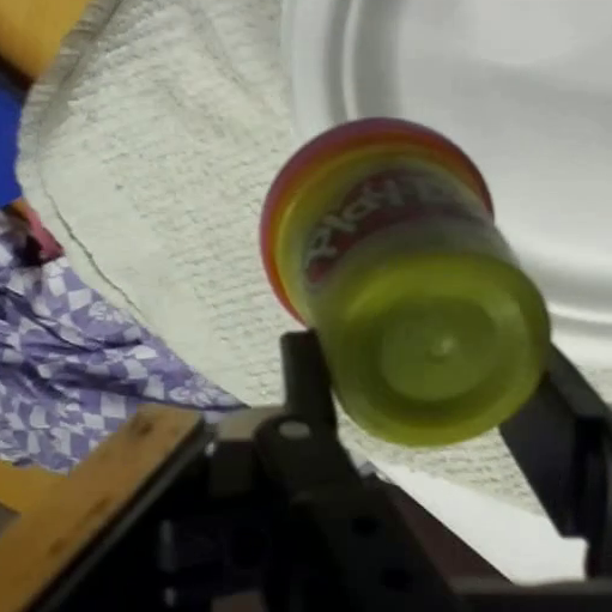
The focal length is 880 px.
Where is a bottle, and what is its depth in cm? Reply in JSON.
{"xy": [406, 279], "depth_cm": 13.5}
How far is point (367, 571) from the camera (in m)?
0.088
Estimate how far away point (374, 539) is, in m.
0.094
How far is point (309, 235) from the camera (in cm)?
16.3
